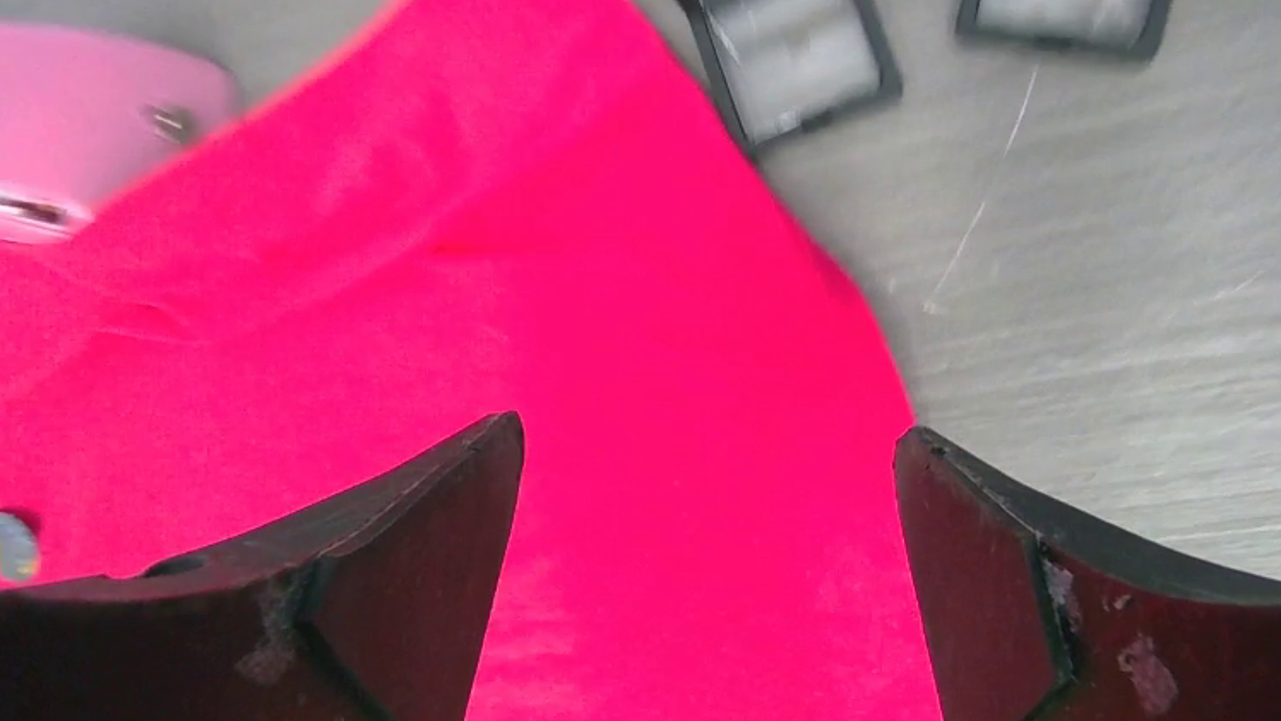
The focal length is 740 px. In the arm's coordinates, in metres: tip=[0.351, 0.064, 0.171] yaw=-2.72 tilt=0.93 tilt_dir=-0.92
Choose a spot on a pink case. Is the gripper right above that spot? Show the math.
Pink case: pixel (101, 100)
Going straight down, the gripper lands at: (825, 402)
Offset right in the image ~ -0.314 m
Offset up in the image ~ 0.132 m
Image right, in the arm's axes = (cos(yaw), sin(yaw)) = (cos(-2.72), sin(-2.72)) = (-0.912, -0.409)
Image up, in the arm's axes = (-sin(yaw), cos(yaw)) = (0.409, -0.912)
Move = offset right * image right + offset up * image up = -0.314 * (-0.912, -0.409) + 0.132 * (0.409, -0.912) = (0.340, 0.008) m
Goal = tip + move = (0.351, 0.064) + (0.340, 0.008) = (0.691, 0.072) m
Length of the move = sqrt(0.340**2 + 0.008**2) = 0.340 m
Lined up (within 0.02 m)? 0.340 >= 0.02, so no
